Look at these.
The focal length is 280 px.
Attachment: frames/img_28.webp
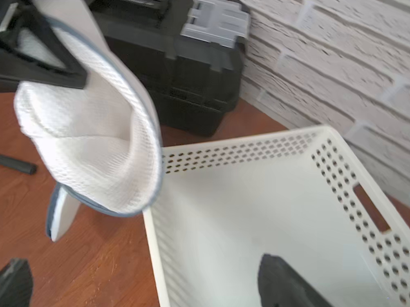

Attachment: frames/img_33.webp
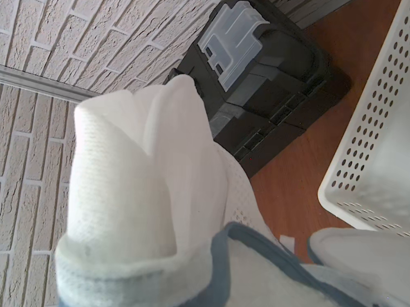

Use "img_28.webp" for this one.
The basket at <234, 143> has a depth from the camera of 45.5 centimetres.
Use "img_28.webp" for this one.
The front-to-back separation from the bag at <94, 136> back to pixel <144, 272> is 18.2 centimetres.
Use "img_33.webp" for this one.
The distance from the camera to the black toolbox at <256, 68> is 39.6 centimetres.
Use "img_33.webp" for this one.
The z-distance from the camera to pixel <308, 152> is 51.9 centimetres.
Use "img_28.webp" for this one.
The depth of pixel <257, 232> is 46.5 centimetres.
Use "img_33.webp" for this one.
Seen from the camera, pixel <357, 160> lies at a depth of 43.1 centimetres.
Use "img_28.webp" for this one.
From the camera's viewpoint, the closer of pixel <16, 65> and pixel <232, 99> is pixel <16, 65>.
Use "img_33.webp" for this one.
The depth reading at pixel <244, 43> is 41.5 centimetres.
